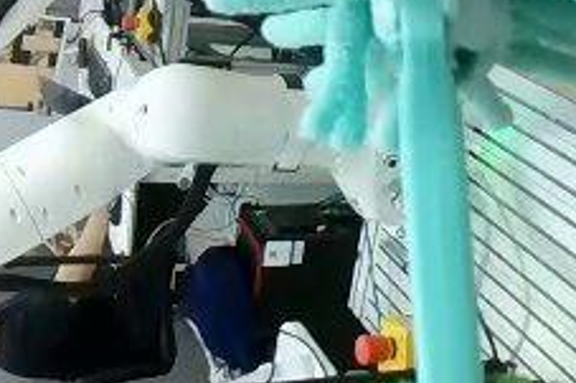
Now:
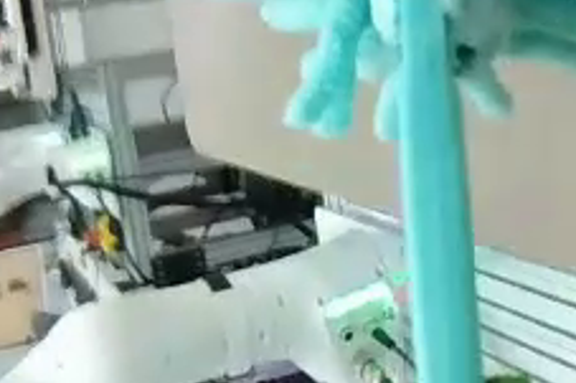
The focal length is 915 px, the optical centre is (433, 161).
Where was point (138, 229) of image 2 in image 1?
[176, 26]
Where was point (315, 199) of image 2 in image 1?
hidden
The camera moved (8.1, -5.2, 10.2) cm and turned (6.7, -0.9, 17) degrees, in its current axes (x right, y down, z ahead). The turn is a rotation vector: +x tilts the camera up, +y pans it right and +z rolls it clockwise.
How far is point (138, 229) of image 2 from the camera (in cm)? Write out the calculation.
Match in image 1: (176, 26)
Lens distortion: too large to triangulate
Depth by eye: about 236.5 cm
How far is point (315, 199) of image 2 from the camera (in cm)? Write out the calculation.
Match in image 1: hidden, so can't triangulate
Depth by eye: about 259.6 cm
